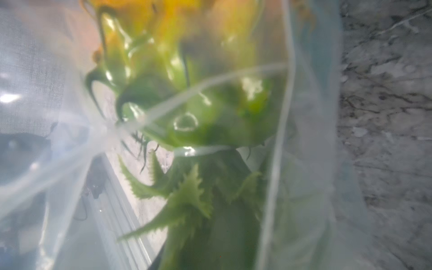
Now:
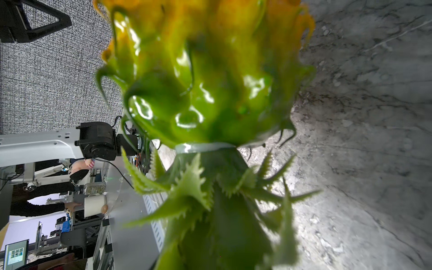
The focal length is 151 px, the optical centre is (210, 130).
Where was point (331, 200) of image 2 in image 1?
[343, 237]
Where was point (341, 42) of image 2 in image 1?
[346, 22]
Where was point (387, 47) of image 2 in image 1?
[410, 27]
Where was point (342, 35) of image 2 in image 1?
[347, 13]
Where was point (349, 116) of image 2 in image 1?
[362, 122]
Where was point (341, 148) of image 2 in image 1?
[354, 166]
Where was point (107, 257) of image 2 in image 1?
out of view
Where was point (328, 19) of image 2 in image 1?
out of view
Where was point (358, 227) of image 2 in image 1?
out of view
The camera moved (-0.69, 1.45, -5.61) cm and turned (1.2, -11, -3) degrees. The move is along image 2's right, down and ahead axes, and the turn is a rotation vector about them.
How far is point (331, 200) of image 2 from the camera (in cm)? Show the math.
Same point in image 1: (343, 237)
Lens distortion: small, but non-square pixels can throw off triangulation
Depth by eye: about 13.7 cm
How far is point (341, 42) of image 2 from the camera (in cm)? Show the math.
Same point in image 1: (346, 22)
Lens distortion: small, but non-square pixels can throw off triangulation
Depth by eye: about 14.3 cm
